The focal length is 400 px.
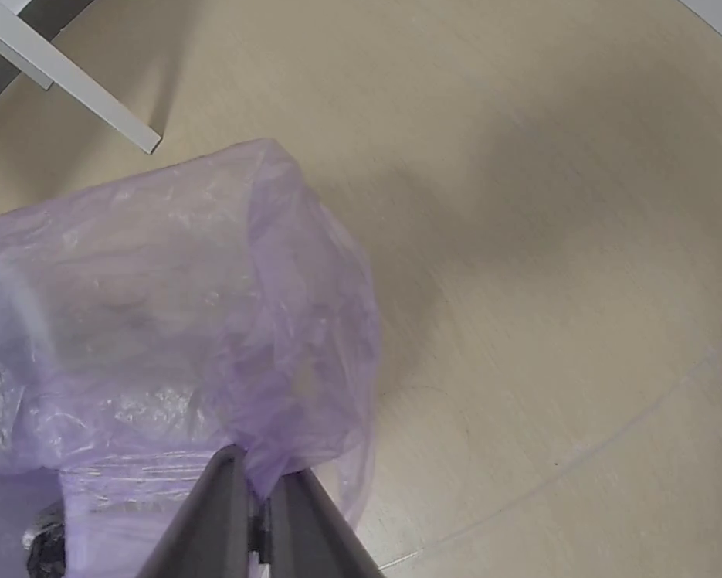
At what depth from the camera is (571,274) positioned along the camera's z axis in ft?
1.006

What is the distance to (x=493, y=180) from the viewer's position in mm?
333

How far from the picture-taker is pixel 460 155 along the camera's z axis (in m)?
0.343

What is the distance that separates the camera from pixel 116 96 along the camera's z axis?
45.9 cm

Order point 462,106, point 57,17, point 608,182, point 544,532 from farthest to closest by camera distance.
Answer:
point 57,17 > point 462,106 > point 608,182 > point 544,532

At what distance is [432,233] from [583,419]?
183 mm

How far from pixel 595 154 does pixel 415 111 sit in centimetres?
16.4

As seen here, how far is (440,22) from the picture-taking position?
0.375 m

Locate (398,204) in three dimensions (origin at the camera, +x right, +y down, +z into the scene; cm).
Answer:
(3.4, -7.2, 34.5)

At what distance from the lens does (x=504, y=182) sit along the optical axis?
0.331m

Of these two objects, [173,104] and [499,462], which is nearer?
[499,462]

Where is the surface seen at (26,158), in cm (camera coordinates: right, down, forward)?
(-54.3, -20.9, 48.3)

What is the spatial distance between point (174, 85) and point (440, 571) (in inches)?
22.97

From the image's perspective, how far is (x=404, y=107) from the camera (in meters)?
0.363

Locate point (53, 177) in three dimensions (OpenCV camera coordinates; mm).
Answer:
(-442, -159, 454)

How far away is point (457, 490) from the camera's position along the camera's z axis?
29.1 cm

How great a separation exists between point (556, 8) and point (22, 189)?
2.511ft

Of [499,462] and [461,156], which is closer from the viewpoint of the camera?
[499,462]

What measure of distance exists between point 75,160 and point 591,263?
2.030ft

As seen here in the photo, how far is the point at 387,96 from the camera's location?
36.9 centimetres

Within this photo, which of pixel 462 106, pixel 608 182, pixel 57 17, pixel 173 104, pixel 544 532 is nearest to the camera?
pixel 544 532

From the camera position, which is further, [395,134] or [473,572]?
[395,134]

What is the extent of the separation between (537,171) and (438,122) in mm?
97
